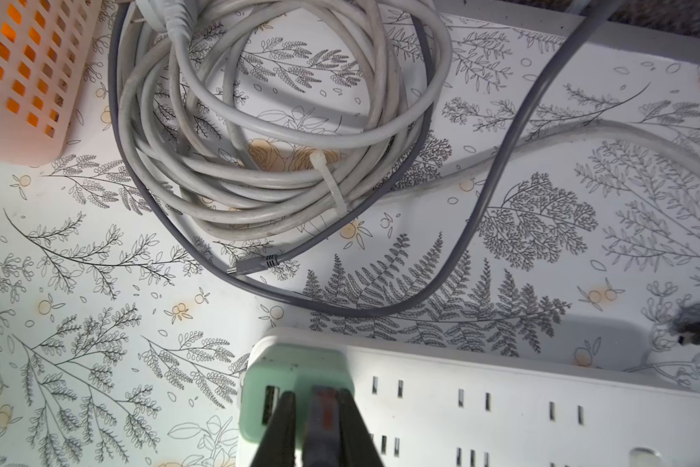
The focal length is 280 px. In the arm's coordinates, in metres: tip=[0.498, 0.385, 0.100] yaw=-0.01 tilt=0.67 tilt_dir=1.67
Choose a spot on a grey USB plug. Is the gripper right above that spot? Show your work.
Grey USB plug: at (322, 411)
Where the gripper would land: (313, 406)
Offset right in the image ≈ 0.003 m
Offset up in the image ≈ 0.002 m
Image right, in the arm's axes = (cos(yaw), sin(yaw)) = (cos(-0.01), sin(-0.01)) = (1.000, -0.010)
Image up, in the arm's axes = (-sin(yaw), cos(yaw)) = (0.010, 1.000)
Move = offset right * image right + offset up * image up = 0.003 * (1.000, -0.010) + 0.002 * (0.010, 1.000) = (0.003, 0.002) m
Target = tip + move = (0.498, 0.385) + (0.003, 0.002) = (0.501, 0.387) m
Length of the move = sqrt(0.003^2 + 0.002^2) = 0.004 m
Lined up (within 0.02 m)? 0.004 < 0.02, so yes
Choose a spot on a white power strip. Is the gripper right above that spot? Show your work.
White power strip: at (516, 374)
Where the gripper would land: (313, 406)
Offset right in the image ≈ 0.098 m
Offset up in the image ≈ 0.001 m
Image right, in the arm's axes = (cos(yaw), sin(yaw)) = (cos(-0.01), sin(-0.01)) = (1.000, -0.010)
Image up, in the arm's axes = (-sin(yaw), cos(yaw)) = (0.010, 1.000)
Move = offset right * image right + offset up * image up = 0.098 * (1.000, -0.010) + 0.001 * (0.010, 1.000) = (0.098, 0.000) m
Target = tip + move = (0.498, 0.385) + (0.098, 0.000) = (0.596, 0.385) m
Length of the move = sqrt(0.098^2 + 0.000^2) = 0.098 m
Lined up (within 0.02 m)? 0.098 >= 0.02, so no
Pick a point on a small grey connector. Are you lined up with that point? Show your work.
Small grey connector: at (253, 265)
Where the gripper would land: (313, 406)
Offset right in the image ≈ -0.048 m
Offset up in the image ≈ 0.056 m
Image right, in the arm's axes = (cos(yaw), sin(yaw)) = (cos(-0.01), sin(-0.01)) = (1.000, -0.010)
Image up, in the arm's axes = (-sin(yaw), cos(yaw)) = (0.010, 1.000)
Move = offset right * image right + offset up * image up = -0.048 * (1.000, -0.010) + 0.056 * (0.010, 1.000) = (-0.047, 0.056) m
Target = tip + move = (0.498, 0.385) + (-0.047, 0.056) = (0.451, 0.441) m
Length of the move = sqrt((-0.047)^2 + 0.056^2) = 0.073 m
Lined up (within 0.02 m)? 0.073 >= 0.02, so no
